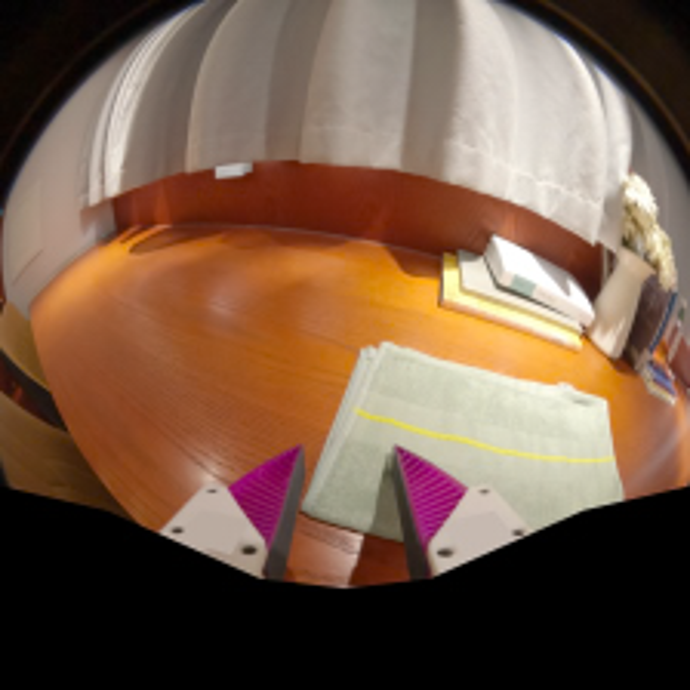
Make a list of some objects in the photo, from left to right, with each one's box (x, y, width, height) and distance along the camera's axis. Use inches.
1. light green towel: [302, 342, 320, 200]; 7.6 in
2. yellow book: [440, 253, 142, 98]; 14.8 in
3. white book: [484, 234, 111, 93]; 14.4 in

